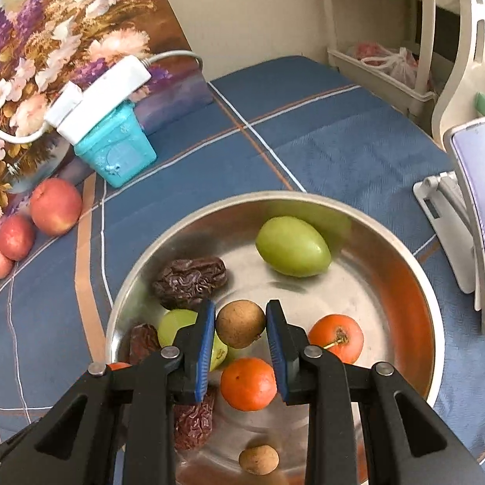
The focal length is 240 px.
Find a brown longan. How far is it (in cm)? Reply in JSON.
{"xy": [240, 324], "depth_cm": 11.0}
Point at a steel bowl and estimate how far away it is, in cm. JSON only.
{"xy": [395, 243], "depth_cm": 13.0}
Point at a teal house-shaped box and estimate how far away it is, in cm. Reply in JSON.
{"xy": [118, 149], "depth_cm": 22.9}
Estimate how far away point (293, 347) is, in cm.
8.1
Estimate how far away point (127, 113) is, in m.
0.21
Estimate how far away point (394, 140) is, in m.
0.20
